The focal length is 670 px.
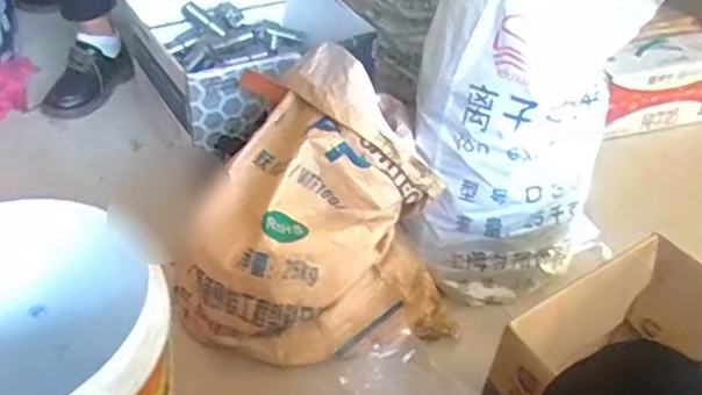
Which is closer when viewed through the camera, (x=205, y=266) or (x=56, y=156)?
(x=205, y=266)

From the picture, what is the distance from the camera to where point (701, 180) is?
1456mm

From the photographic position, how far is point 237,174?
96.5 cm

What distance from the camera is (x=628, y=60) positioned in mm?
1348

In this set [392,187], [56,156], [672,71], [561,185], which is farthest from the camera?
[672,71]

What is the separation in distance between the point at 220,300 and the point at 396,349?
0.853 ft

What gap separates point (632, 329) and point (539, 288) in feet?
0.75

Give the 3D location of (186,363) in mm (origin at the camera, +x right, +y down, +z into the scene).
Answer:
(-244, 245, 996)

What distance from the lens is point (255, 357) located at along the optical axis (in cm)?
94.1

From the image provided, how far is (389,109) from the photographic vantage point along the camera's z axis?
44.27 inches

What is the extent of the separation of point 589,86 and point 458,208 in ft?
0.84

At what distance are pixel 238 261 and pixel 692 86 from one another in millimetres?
1021

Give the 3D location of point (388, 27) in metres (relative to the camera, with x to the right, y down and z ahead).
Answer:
(0.076, -0.344, 1.357)

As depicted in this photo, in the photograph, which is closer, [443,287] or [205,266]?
[205,266]

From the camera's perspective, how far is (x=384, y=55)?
4.551 ft

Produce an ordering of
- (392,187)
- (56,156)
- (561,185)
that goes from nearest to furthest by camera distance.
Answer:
(392,187), (561,185), (56,156)

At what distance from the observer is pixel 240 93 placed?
110.8 cm

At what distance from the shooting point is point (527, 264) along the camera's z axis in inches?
41.78

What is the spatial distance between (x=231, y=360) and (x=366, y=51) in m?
0.57

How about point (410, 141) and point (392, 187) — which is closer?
point (392, 187)

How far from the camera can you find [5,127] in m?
1.29

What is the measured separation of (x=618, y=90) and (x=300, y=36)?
2.130 ft

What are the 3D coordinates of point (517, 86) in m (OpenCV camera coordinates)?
(0.219, -0.146, 0.884)
